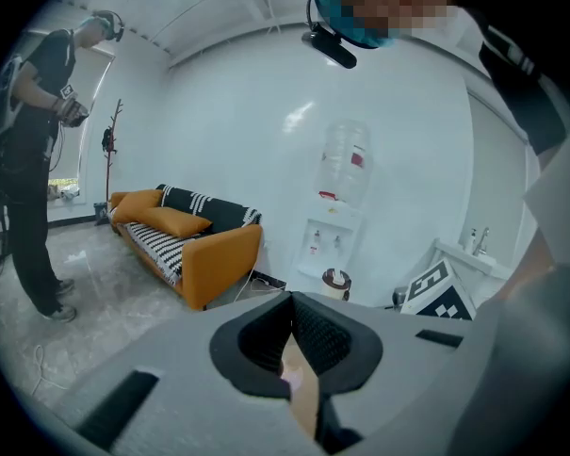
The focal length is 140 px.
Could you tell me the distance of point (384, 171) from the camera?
82.2 cm

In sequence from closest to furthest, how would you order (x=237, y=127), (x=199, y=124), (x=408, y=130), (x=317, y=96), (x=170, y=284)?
(x=170, y=284), (x=408, y=130), (x=317, y=96), (x=237, y=127), (x=199, y=124)

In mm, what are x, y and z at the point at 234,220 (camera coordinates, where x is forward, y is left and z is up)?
(1142, 424, 57)

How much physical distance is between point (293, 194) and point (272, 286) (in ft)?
2.763

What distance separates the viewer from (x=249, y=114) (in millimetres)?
1038

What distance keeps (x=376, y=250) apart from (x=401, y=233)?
230 mm

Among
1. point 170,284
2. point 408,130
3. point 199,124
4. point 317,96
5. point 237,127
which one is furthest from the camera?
point 199,124

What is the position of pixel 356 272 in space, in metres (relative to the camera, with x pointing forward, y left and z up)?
(1.005, -0.554, -0.354)

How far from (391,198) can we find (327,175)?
21.32 inches

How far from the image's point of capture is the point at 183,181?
1410mm

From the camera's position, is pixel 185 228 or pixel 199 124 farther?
pixel 199 124

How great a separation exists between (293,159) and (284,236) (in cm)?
60.3

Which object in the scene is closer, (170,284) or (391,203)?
(170,284)

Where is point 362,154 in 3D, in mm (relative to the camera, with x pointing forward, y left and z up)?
(642, -413, 390)

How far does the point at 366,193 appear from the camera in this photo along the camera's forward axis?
0.892 m

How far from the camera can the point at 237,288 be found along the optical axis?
111.4 cm

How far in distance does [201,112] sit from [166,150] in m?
0.764

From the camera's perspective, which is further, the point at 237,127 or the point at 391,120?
the point at 237,127

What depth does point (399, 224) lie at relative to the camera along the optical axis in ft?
2.795

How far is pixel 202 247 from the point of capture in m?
0.607

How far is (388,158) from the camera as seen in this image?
2.603 feet

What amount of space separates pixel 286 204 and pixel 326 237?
0.472 metres

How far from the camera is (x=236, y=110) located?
3.502 feet
